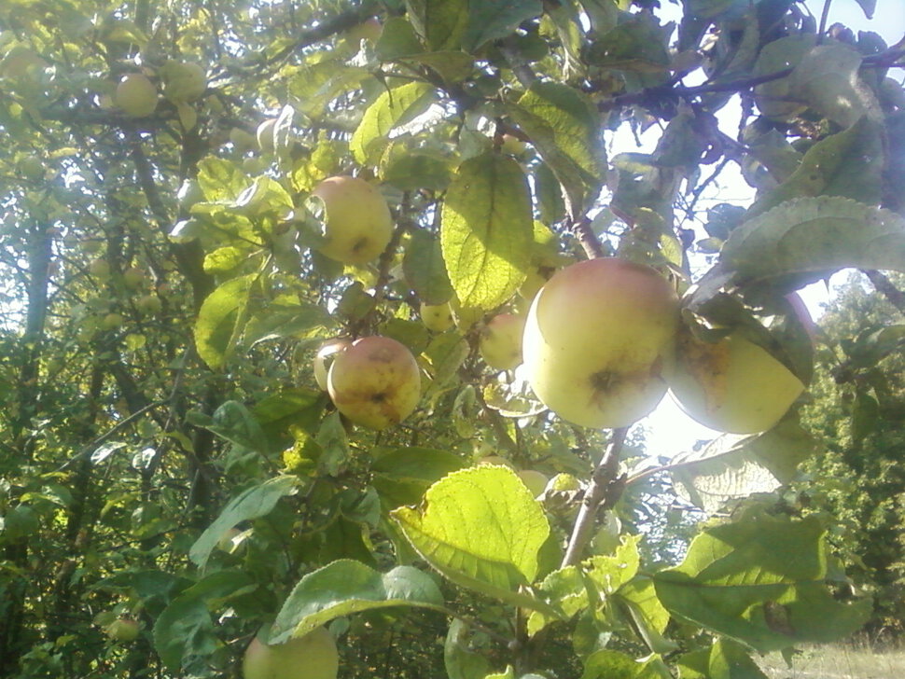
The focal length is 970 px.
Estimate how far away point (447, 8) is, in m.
0.421
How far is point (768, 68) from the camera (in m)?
0.500
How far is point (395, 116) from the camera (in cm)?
51.0
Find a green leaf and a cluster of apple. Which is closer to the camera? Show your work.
Green leaf: pixel (760, 585), depth: about 38.7 cm
Cluster of apple: pixel (146, 90), depth: about 123.3 cm
Compare the depths: 38.7 < 123.3
Closer to the camera: green leaf
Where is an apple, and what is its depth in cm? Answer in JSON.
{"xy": [602, 341], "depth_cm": 39.1}
